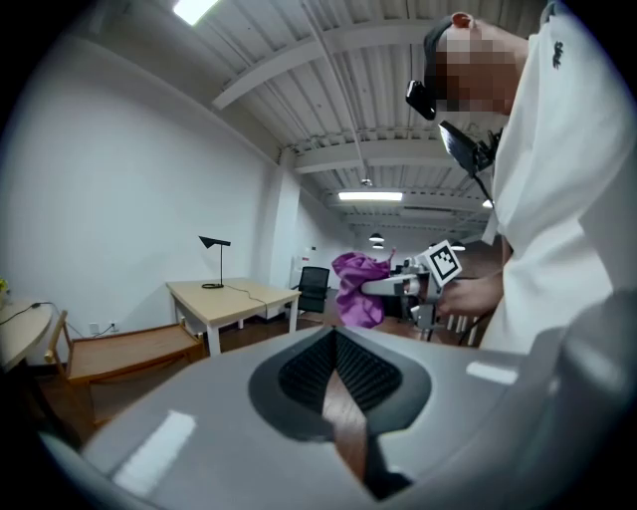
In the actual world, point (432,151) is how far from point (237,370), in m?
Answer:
Approximately 2.61 m.
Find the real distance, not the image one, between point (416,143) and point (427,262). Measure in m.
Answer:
Approximately 2.39 m.
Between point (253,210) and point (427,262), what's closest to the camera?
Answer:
Point (427,262).
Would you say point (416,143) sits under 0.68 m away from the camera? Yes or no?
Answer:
No.
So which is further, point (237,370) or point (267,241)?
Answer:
Point (267,241).
